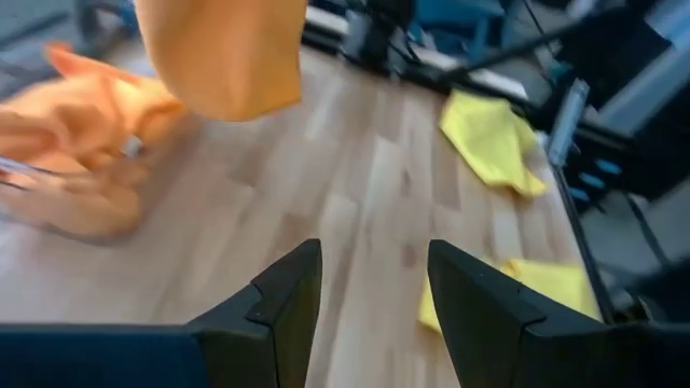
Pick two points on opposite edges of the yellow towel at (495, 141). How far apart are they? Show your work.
Real span ≈ 24.0 cm
Edge pixels: (453, 91), (540, 194)
Apparent span = √((540 - 453)² + (194 - 91)²) = 135 px
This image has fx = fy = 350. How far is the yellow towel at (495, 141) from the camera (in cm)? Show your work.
Depth = focal length · real span / apparent span = 350 · 24.0 / 135 = 62.2 cm
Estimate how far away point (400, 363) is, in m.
0.324
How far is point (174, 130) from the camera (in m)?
0.391
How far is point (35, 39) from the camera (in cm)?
47.5
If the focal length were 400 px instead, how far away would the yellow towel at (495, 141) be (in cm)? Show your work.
Depth = focal length · real span / apparent span = 400 · 24.0 / 135 = 71.1 cm
